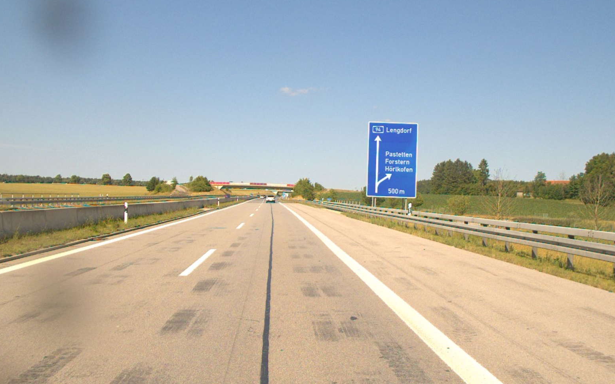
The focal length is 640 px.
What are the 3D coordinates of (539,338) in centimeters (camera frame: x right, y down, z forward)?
(260, 157, 723)

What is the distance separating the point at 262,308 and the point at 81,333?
2.57 m

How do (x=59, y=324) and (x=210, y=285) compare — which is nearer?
(x=59, y=324)

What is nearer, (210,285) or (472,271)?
(210,285)

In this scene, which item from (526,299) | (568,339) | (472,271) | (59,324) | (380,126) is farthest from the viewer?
(380,126)

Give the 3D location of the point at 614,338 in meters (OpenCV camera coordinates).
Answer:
(3.42, 1.56, 7.19)

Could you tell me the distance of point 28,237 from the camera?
19381 millimetres

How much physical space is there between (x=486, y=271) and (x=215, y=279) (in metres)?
5.81

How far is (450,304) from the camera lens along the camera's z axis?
946cm

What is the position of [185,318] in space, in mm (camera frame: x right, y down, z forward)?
(-1565, 1552, 8165)

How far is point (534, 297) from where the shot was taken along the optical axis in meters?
10.1

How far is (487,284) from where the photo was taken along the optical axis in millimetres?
11546

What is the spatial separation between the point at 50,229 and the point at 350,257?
442 inches

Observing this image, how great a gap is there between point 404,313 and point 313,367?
9.52 feet

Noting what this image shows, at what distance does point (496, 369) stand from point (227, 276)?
290 inches

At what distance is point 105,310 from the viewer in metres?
8.67

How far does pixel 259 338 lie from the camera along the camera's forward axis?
23.5ft

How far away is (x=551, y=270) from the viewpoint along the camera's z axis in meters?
13.8

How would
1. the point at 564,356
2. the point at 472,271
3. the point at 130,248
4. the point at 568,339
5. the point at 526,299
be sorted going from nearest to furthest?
the point at 564,356 → the point at 568,339 → the point at 526,299 → the point at 472,271 → the point at 130,248

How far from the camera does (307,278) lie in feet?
40.3

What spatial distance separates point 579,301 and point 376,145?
40764mm

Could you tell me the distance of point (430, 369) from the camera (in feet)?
19.6

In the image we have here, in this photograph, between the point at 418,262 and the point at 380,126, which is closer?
the point at 418,262
